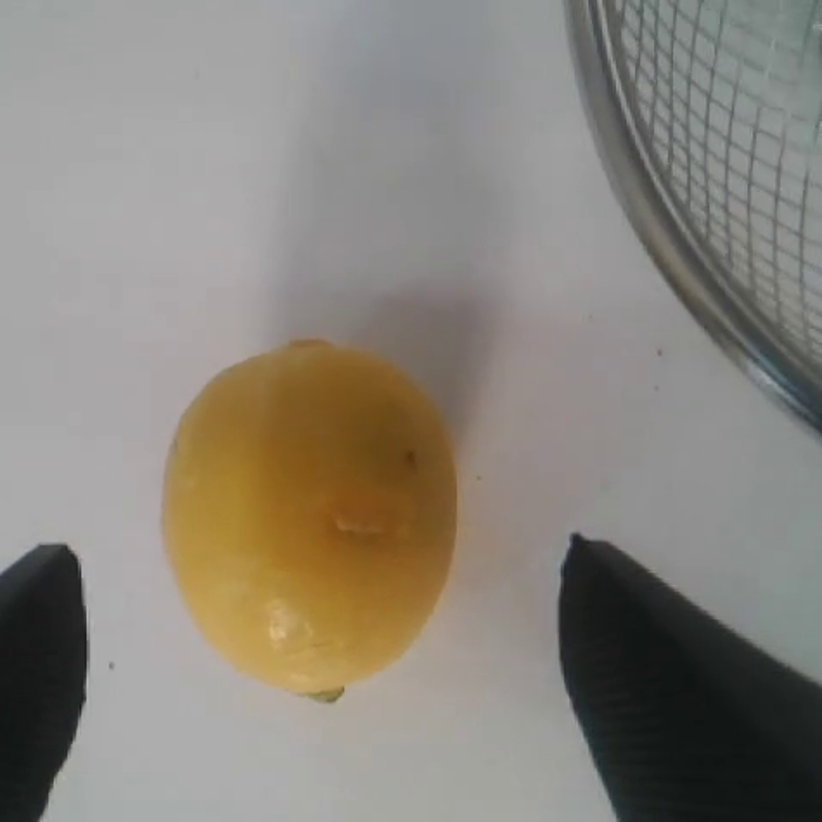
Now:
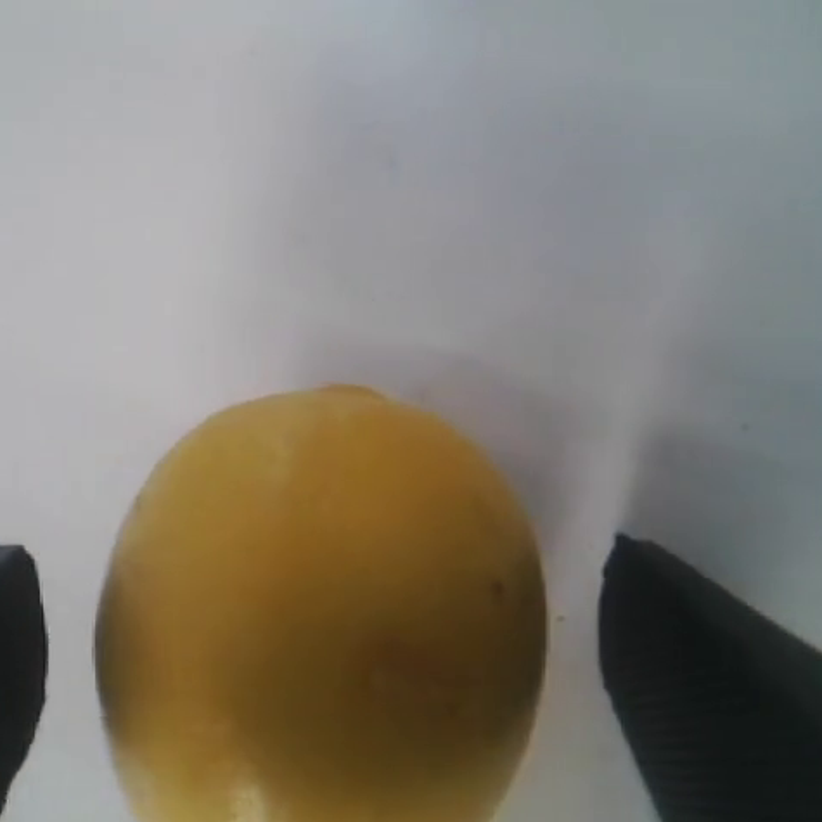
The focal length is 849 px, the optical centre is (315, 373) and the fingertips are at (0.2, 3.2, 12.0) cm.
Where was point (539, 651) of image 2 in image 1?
[450, 503]
